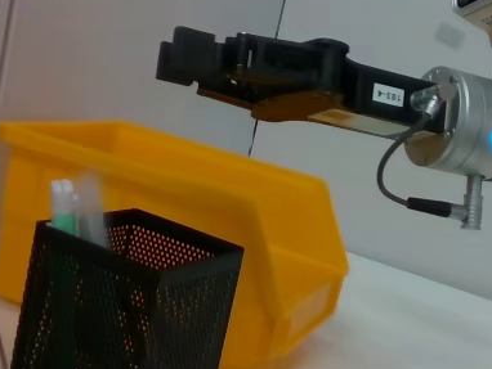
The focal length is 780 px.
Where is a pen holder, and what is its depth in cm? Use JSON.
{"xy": [121, 325], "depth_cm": 33.9}
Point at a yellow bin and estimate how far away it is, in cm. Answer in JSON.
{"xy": [271, 210], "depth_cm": 59.2}
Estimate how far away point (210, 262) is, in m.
0.364
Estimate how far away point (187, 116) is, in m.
0.809
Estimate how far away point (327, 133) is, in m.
0.916
